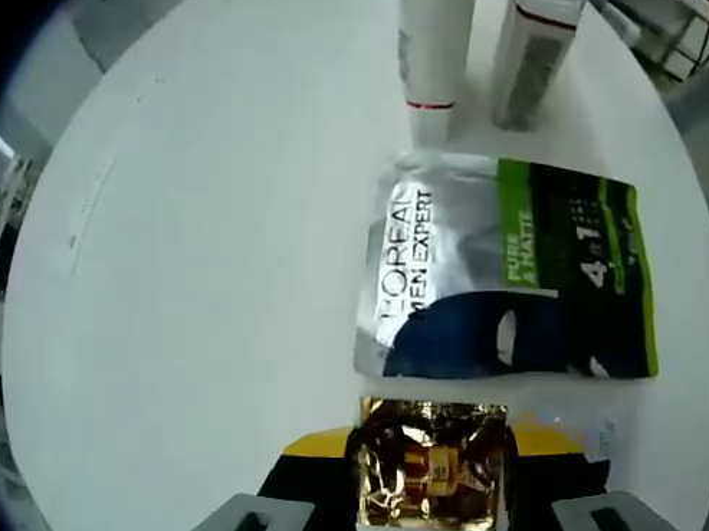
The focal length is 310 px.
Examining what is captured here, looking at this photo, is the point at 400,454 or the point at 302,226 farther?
the point at 302,226

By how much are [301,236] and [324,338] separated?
0.175ft

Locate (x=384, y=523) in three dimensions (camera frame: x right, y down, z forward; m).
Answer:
(0.006, 0.113, 0.100)

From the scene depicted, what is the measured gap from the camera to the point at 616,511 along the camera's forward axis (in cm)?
3.1

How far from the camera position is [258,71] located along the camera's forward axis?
8.97 inches

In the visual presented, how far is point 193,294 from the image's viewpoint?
15.9 centimetres

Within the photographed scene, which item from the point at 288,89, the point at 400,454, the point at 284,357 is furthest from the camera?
the point at 288,89

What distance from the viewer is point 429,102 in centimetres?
12.8

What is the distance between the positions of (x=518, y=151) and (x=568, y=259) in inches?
2.82

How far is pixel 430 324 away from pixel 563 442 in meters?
0.07

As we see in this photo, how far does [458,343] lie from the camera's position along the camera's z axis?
0.389ft

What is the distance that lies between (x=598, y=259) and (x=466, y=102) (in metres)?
0.13

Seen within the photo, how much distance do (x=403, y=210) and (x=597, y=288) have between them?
105 mm

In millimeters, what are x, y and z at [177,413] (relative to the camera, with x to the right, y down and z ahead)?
(-108, 78, 139)

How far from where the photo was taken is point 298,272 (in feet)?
0.49

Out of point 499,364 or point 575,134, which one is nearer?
point 499,364

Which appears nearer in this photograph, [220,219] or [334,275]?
[334,275]

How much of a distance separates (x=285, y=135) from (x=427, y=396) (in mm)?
174

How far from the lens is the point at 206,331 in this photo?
0.15 meters

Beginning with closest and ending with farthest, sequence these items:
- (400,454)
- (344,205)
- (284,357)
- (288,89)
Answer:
(400,454)
(284,357)
(344,205)
(288,89)

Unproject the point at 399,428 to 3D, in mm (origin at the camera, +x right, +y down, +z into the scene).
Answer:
(17, 69, 116)

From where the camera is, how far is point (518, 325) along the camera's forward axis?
11.6cm

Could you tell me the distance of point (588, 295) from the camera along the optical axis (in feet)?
0.37
